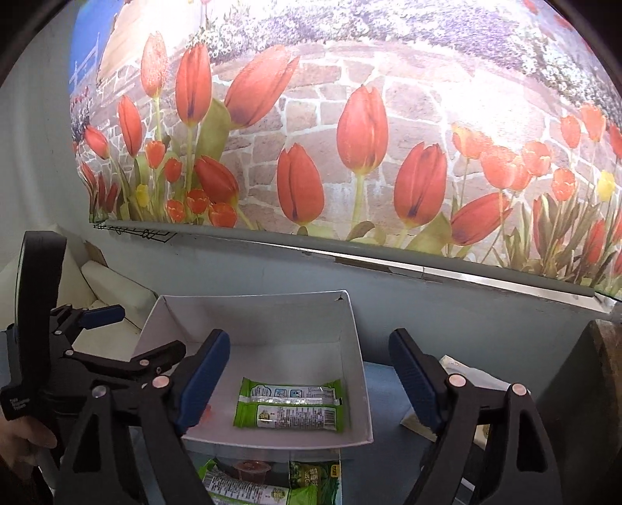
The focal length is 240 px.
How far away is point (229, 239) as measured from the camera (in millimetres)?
435

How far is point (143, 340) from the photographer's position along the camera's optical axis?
26.1 cm

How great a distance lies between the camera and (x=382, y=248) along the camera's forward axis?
287 millimetres

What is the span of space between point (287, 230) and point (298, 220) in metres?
0.02

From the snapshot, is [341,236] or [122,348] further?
[122,348]

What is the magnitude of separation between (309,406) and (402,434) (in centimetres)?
13.9

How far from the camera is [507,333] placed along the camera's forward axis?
1.055 feet

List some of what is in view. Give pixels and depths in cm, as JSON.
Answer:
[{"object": "small dark jelly cup", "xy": [251, 470], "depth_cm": 20.6}, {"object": "tabletop", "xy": [385, 392], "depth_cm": 31.2}]

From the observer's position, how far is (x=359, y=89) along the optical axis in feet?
0.63

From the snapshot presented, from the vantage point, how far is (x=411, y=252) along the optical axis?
277 millimetres

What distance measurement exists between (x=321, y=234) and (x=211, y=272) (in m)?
0.31

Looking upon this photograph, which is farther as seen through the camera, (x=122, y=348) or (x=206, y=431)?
(x=122, y=348)

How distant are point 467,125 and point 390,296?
28.3 centimetres

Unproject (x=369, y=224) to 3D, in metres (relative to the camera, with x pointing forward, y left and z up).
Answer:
(0.278, -0.075, 0.053)

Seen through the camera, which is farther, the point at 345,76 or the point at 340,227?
the point at 340,227

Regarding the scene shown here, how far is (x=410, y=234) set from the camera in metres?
0.27

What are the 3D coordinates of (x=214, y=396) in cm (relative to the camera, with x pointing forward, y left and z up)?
(30.3, 13.9, -19.3)

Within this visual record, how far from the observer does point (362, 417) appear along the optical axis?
20.1cm
